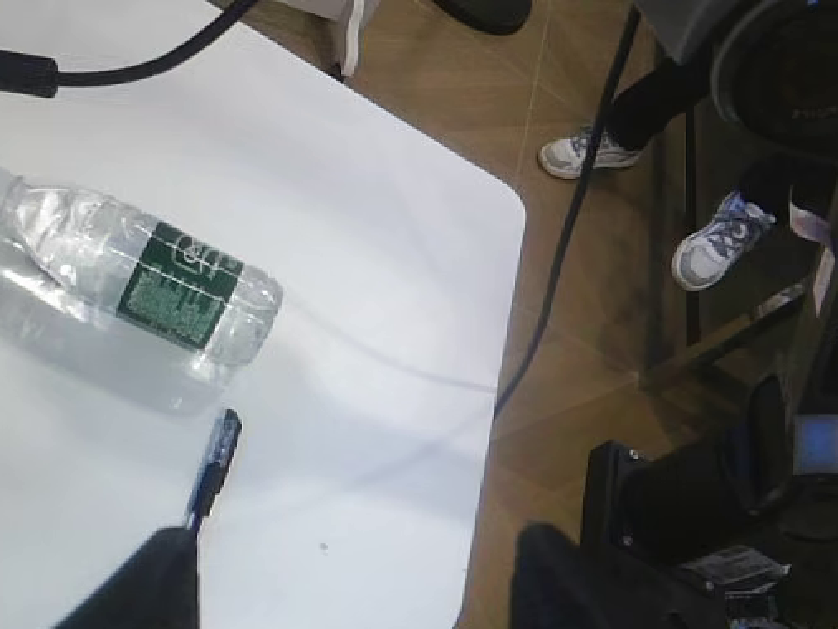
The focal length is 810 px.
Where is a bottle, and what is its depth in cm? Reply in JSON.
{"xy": [118, 257], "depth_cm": 46.1}
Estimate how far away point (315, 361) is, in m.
0.543
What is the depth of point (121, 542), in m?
0.430
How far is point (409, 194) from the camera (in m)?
0.665
